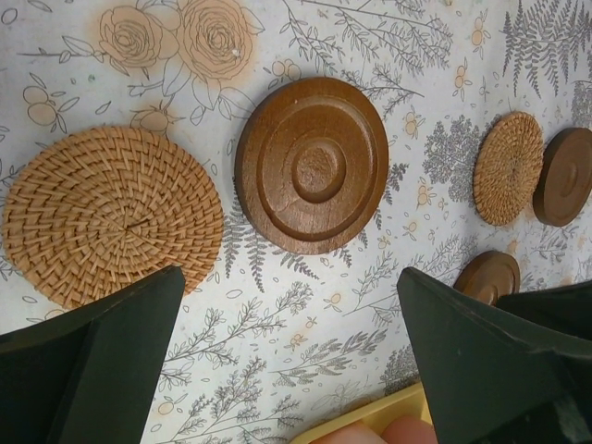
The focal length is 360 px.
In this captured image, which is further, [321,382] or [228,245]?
[321,382]

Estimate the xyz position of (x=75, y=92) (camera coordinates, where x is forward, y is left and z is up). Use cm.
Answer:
(15.9, 9.9, 6.0)

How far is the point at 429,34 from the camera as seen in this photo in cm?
25.4

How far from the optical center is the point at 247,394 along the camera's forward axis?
0.250m

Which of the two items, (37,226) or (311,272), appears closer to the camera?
(37,226)

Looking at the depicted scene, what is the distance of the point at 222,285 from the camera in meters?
0.220

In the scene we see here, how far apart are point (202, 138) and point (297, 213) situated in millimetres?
72

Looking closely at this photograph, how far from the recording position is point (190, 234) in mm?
194

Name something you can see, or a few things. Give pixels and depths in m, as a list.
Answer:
- woven coaster [111, 213]: 0.173 m

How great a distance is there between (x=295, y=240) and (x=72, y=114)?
0.438 feet

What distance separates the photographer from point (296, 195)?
8.69 inches

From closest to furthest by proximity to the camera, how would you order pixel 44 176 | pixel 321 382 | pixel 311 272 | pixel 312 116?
pixel 44 176, pixel 312 116, pixel 311 272, pixel 321 382

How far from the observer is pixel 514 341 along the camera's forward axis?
7.3 cm

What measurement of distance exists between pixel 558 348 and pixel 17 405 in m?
0.098

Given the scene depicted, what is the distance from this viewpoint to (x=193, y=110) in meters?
0.186

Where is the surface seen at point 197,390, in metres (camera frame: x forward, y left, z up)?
(0.229, 0.065, -0.105)

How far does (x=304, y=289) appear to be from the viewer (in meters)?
0.253

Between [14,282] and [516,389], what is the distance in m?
0.199
